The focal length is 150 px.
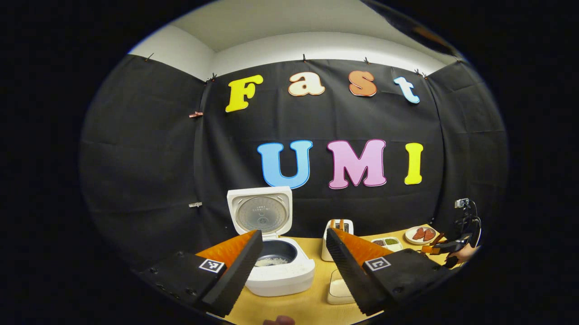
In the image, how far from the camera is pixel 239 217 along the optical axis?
49.0cm

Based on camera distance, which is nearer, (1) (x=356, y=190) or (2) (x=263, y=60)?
(1) (x=356, y=190)

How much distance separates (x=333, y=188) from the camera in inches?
30.63

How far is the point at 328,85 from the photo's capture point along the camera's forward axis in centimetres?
77.4

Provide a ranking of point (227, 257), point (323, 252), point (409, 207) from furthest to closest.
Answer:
point (409, 207), point (323, 252), point (227, 257)

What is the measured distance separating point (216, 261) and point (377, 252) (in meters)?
0.120

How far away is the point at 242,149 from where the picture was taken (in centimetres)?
88.6

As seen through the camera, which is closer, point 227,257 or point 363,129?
point 227,257

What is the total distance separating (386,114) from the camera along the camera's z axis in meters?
0.702

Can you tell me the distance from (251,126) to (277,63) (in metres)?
0.616

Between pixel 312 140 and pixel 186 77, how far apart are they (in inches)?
44.47

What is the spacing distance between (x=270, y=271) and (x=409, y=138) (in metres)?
1.033

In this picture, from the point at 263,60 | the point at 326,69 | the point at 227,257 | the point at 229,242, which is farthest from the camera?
the point at 263,60

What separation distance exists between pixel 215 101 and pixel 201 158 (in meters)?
0.515

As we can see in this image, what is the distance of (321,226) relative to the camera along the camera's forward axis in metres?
0.790

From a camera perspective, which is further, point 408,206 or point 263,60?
point 263,60

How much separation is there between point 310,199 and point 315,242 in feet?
0.957

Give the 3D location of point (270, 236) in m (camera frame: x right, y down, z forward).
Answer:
(-0.081, 0.342, 0.540)

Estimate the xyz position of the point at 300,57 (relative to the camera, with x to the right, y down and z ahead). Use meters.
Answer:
(0.081, -0.930, 0.809)

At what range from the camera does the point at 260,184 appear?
865mm

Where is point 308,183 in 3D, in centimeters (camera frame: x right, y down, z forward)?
(10.9, 11.9, 80.8)

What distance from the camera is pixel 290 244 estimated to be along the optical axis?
0.481m

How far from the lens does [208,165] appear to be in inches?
36.04
